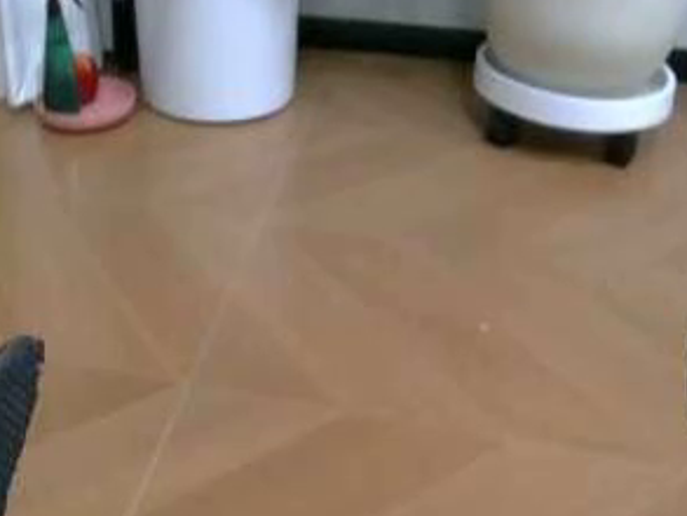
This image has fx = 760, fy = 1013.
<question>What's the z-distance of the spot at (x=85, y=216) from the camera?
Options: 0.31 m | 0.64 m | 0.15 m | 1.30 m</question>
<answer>1.30 m</answer>
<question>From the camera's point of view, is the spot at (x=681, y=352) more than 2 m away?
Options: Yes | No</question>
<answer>No</answer>
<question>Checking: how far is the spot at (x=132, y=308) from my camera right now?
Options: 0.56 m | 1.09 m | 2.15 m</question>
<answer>1.09 m</answer>
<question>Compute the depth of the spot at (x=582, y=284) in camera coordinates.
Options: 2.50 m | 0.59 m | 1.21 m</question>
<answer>1.21 m</answer>
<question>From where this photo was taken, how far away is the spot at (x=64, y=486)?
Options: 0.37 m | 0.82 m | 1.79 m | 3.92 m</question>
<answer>0.82 m</answer>
